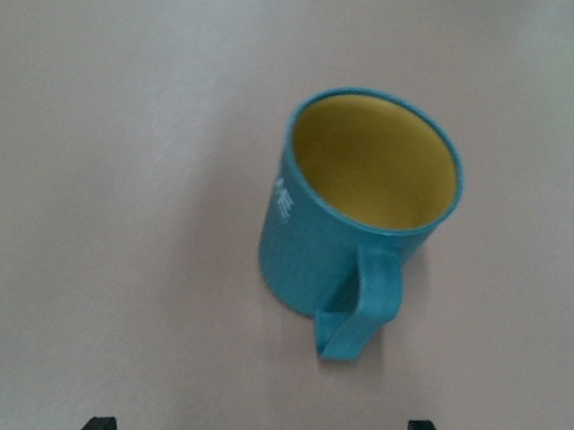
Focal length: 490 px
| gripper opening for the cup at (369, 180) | 7 cm |
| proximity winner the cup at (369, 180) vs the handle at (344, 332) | the handle |
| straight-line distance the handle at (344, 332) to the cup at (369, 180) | 9 cm |
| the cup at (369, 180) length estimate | 12 cm |
